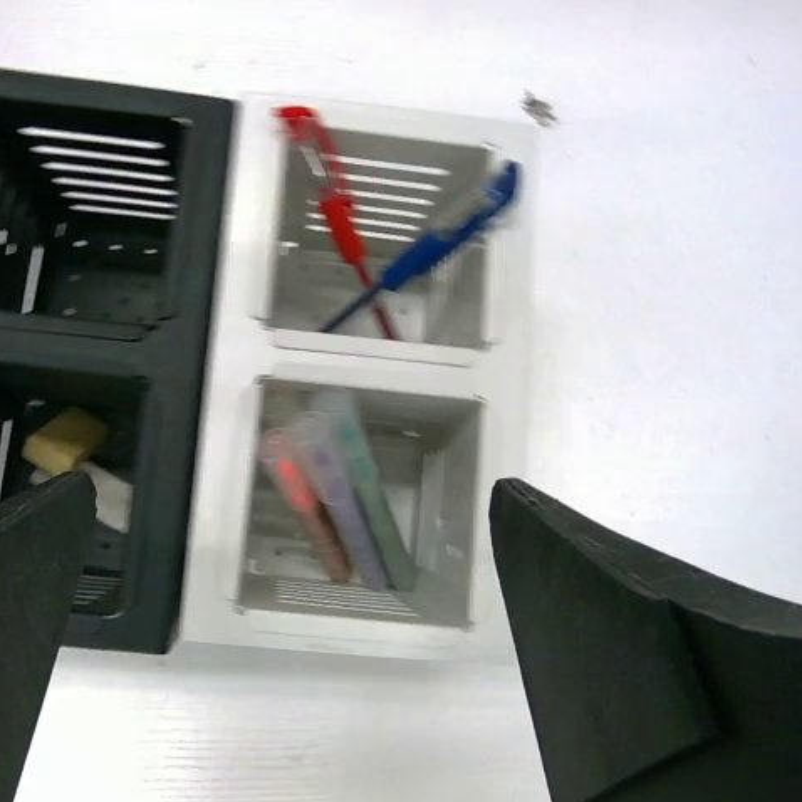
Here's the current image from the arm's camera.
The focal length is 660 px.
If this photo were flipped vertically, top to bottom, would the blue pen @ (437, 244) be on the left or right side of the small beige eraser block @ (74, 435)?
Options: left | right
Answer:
right
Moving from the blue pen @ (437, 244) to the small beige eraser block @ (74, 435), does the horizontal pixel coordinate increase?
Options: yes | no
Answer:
no
